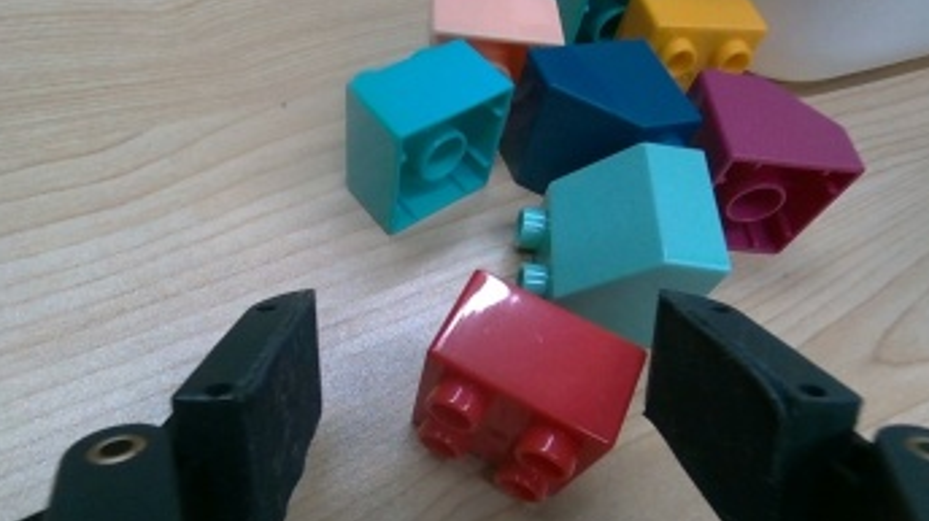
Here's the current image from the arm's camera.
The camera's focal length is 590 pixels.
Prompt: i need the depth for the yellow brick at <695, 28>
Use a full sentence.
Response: Measured from the camera, the yellow brick at <695, 28> is 147 millimeters away.

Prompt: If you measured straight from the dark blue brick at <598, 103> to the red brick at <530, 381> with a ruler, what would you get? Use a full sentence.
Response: Measured point to point, the dark blue brick at <598, 103> and the red brick at <530, 381> are 69 millimeters apart.

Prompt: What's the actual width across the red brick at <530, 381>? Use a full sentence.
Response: From the image, the width of the red brick at <530, 381> is estimated at 31 millimeters.

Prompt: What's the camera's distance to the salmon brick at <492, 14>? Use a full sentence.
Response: The salmon brick at <492, 14> is at a depth of 139 millimeters.

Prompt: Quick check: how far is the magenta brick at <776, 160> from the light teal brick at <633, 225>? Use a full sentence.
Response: The actual distance between the magenta brick at <776, 160> and the light teal brick at <633, 225> is close to 39 millimeters.

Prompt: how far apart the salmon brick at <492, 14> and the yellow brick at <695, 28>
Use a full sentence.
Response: The direct distance between the salmon brick at <492, 14> and the yellow brick at <695, 28> works out to 53 millimeters.

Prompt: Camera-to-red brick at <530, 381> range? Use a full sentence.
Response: The image puts the red brick at <530, 381> at a depth of 90 millimeters.

